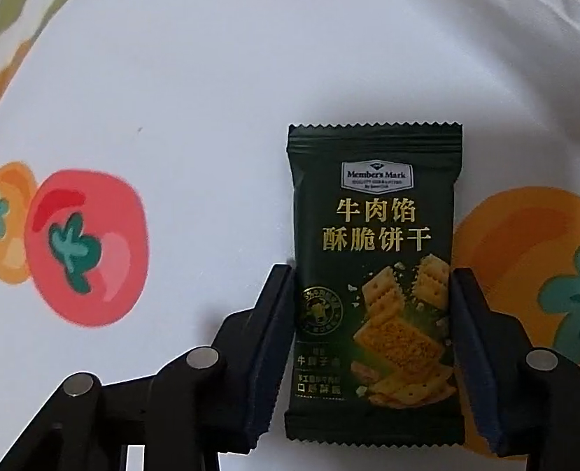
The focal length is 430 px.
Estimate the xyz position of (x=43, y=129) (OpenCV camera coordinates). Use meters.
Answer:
(-0.100, -0.037, 0.148)

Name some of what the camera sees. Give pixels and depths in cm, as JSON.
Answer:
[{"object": "dark green cracker packet", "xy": [374, 281], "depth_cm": 11.4}]

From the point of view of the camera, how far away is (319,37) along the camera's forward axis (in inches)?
5.01

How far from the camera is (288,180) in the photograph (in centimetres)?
12.6

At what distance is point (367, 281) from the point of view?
0.374 feet

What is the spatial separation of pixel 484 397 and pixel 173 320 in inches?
3.59

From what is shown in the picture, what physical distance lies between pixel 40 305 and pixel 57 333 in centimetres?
1.3

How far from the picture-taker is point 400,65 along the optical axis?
4.77 inches

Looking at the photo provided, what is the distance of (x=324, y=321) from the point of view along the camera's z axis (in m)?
0.116

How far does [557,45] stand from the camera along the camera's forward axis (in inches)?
3.36

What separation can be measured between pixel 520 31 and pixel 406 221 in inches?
2.41

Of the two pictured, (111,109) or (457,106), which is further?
(111,109)

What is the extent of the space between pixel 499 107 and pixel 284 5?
7.9cm

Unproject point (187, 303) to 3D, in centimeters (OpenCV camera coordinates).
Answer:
(-3.2, 2.1, 12.9)

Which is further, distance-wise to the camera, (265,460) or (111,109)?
(111,109)

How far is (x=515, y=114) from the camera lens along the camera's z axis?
0.369 feet

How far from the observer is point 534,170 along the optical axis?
11.2 centimetres
